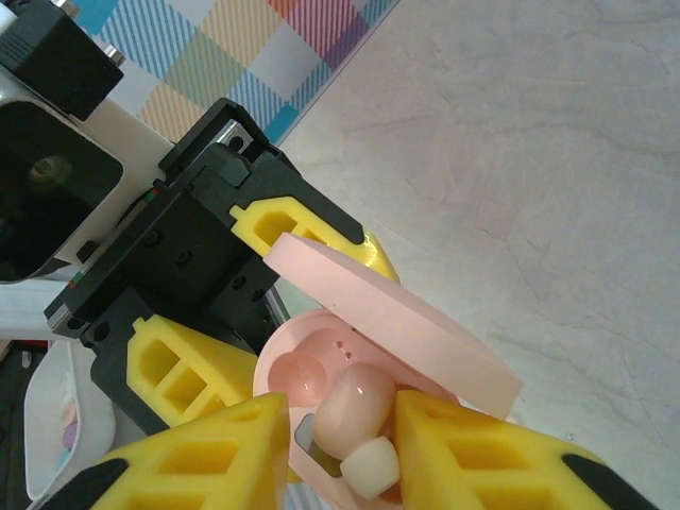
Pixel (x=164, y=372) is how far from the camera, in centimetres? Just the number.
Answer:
11.9
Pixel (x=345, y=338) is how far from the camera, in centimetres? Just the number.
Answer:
10.8
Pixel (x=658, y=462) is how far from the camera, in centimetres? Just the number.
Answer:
26.9
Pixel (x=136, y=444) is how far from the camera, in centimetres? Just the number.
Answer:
6.8
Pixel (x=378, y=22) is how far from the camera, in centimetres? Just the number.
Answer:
60.0
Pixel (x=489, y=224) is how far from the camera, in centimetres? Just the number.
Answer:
39.0
